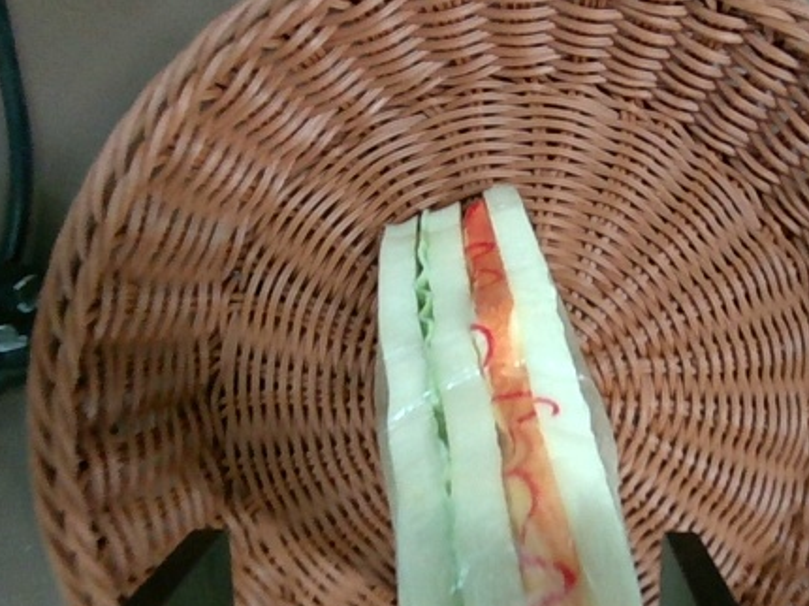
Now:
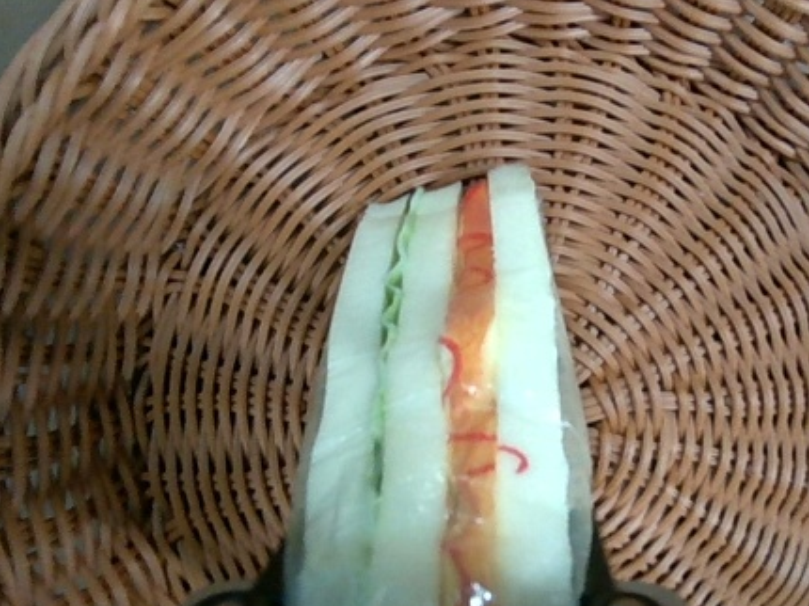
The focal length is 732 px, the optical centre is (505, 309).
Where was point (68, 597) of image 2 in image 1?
hidden
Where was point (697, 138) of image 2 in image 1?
[651, 147]
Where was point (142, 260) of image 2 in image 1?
[208, 287]
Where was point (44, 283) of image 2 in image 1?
[138, 311]
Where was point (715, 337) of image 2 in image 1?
[679, 310]
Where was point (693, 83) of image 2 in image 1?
[645, 102]
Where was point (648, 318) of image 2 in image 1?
[622, 299]
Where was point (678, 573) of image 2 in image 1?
[665, 507]
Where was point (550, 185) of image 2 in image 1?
[532, 197]
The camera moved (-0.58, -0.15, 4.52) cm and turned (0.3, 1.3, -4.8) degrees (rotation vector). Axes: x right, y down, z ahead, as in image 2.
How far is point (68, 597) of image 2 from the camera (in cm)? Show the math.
Match in image 1: hidden, so can't triangulate
Depth ~ 18.2 cm
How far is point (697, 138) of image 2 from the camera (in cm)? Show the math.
Match in image 1: (651, 147)
Lens distortion: small
Corrected for the turn = (651, 147) rotated by (-0.3, -1.3, 4.8) degrees = (646, 164)
Parallax in x = 646 - 697 = -51 px
Pixels from centre = 646 - 505 = 141 px
Depth = (focal length * move right - pixels from centre * move ahead) / parallax = (732 * (-0.58) - 141 * 4.52) / (-51) = (-424.56 - 637.32) / (-51) = -1061.88 / (-51) = 20.8 cm
